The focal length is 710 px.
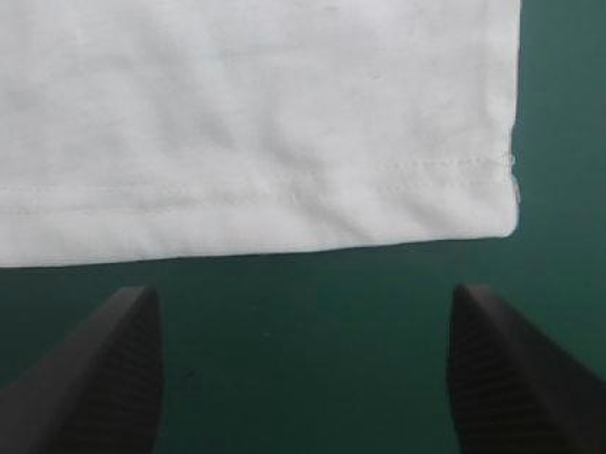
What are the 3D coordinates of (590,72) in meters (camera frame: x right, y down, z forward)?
(0.079, -0.043, 0.194)

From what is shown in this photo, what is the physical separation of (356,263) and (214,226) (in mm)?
42

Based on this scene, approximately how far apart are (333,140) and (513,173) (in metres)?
0.05

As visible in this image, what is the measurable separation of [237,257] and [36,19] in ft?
0.28

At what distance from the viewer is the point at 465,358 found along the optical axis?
115 mm

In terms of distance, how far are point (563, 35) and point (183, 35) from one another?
0.338 ft

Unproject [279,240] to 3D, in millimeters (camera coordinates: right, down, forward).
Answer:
(-7, 4, 202)

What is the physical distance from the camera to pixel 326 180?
0.645 ft

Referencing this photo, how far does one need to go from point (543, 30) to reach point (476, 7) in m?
0.02

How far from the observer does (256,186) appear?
197 mm

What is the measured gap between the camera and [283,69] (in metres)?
0.19

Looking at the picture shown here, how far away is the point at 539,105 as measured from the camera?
19.6 centimetres

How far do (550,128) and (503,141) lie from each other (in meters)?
0.01

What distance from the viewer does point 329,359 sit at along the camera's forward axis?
0.22 metres

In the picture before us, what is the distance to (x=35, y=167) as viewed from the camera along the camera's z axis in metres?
0.19

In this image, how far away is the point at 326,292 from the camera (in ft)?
0.69

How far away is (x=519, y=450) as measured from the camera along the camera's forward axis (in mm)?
94

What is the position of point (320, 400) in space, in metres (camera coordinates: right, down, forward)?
(0.005, 0.051, 0.220)
